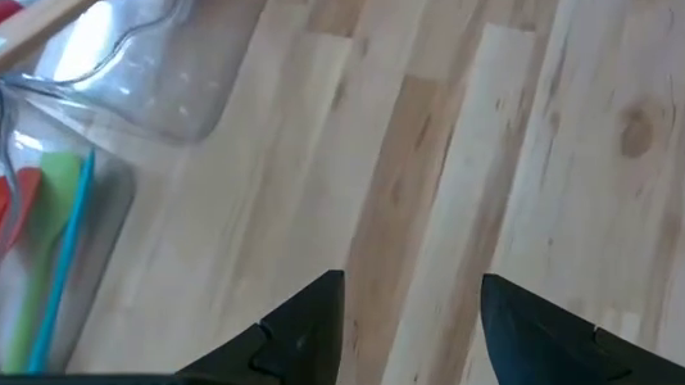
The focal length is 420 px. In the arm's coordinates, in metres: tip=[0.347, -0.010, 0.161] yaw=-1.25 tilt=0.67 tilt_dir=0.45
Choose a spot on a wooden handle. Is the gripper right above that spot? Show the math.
Wooden handle: pixel (7, 44)
Where the gripper would land: (417, 334)
Error right in the image: about -0.194 m
Error up in the image: about 0.132 m
Image right, in the arm's axes = (cos(yaw), sin(yaw)) = (cos(-1.25), sin(-1.25)) = (0.315, -0.949)
Image up, in the arm's axes = (-sin(yaw), cos(yaw)) = (0.949, 0.315)
Move = error right * image right + error up * image up = -0.194 * (0.315, -0.949) + 0.132 * (0.949, 0.315) = (0.064, 0.226) m
Target = tip + move = (0.347, -0.010) + (0.064, 0.226) = (0.411, 0.216) m
Length of the move = sqrt(0.064^2 + 0.226^2) = 0.235 m
Lined up (within 0.02 m)? 0.235 >= 0.02, so no
